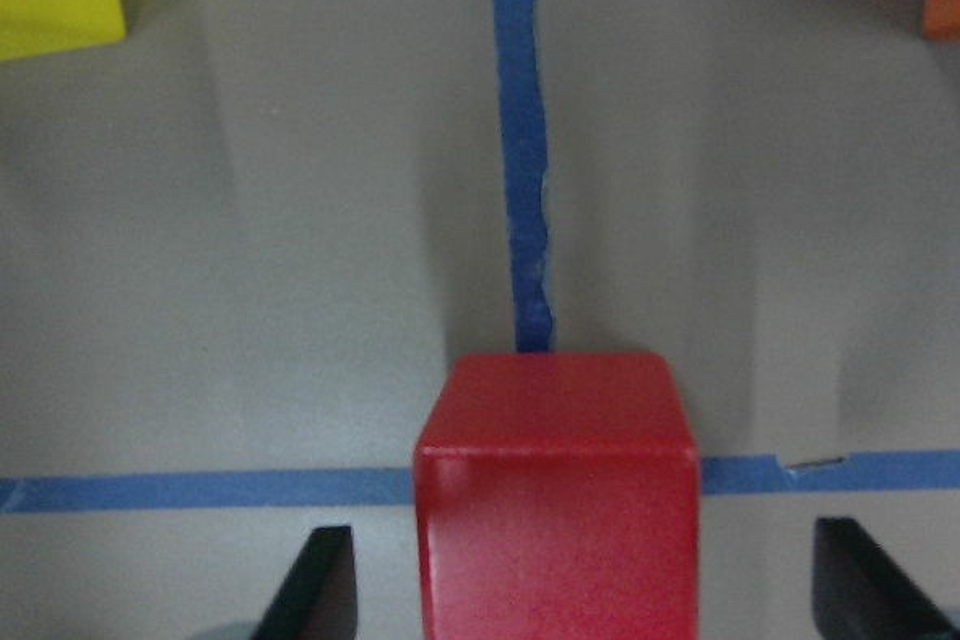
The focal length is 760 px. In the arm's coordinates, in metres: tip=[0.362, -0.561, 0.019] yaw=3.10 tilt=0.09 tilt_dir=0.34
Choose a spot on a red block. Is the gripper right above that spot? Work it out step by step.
Red block: pixel (556, 501)
Spot straight below the gripper: (578, 538)
Offset right in the image ≈ -0.003 m
Offset up in the image ≈ 0.022 m
Image right, in the arm's axes = (cos(yaw), sin(yaw)) = (cos(3.10), sin(3.10)) = (-0.999, 0.042)
Image up, in the arm's axes = (-sin(yaw), cos(yaw)) = (-0.042, -0.999)
Move = offset right · image right + offset up · image up = -0.003 · (-0.999, 0.042) + 0.022 · (-0.042, -0.999) = (0.002, -0.022) m
Target = tip + move = (0.362, -0.561) + (0.002, -0.022) = (0.364, -0.583) m
Distance to move = √(0.002² + (-0.022)²) = 0.022 m
Lined up (within 0.02 m)? 0.022 ≥ 0.02, so no
